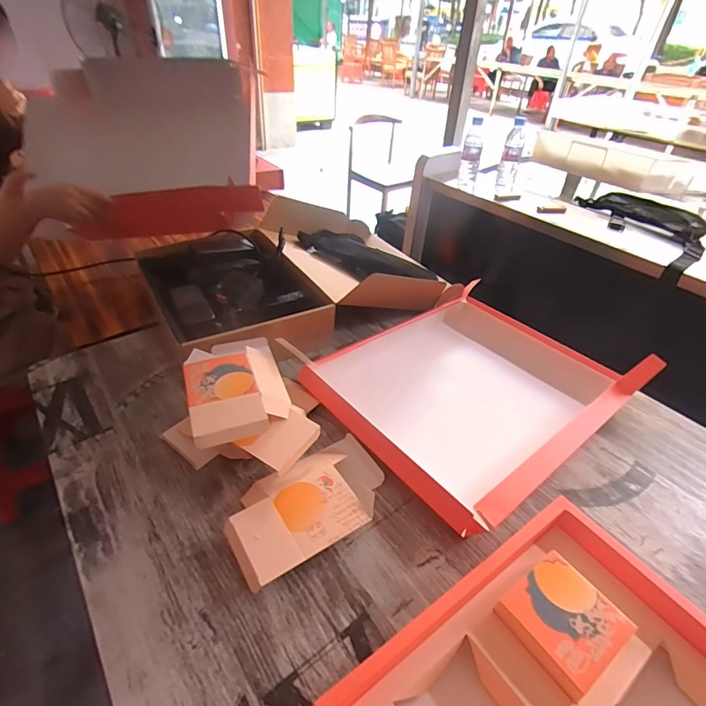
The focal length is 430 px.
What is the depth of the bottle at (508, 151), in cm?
124.6
